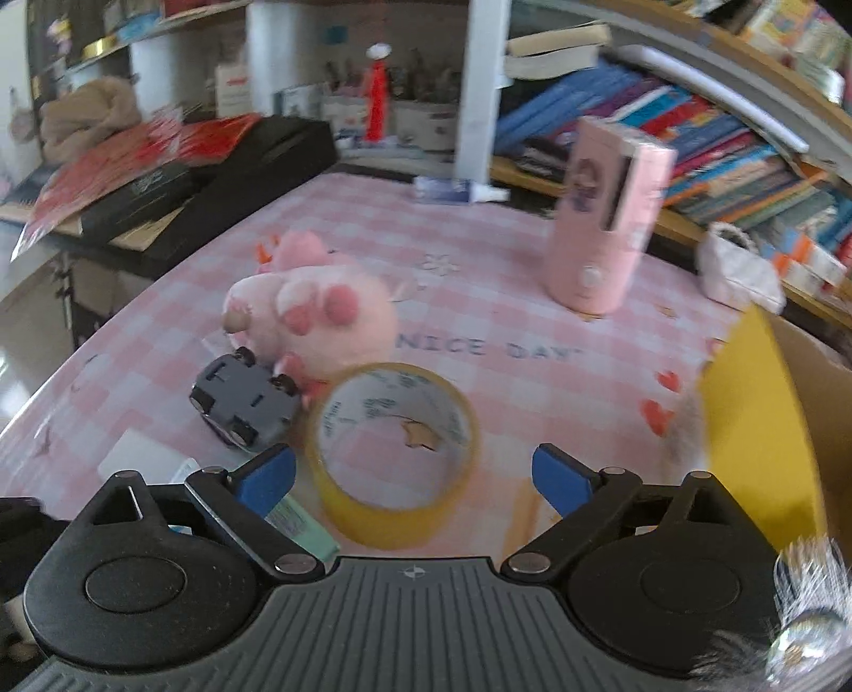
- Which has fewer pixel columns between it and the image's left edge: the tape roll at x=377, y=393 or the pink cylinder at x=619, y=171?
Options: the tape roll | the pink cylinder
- the tape roll
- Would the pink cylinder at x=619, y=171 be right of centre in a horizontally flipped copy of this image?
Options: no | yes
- no
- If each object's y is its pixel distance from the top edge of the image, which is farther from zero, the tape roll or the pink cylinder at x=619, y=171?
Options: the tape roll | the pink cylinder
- the tape roll
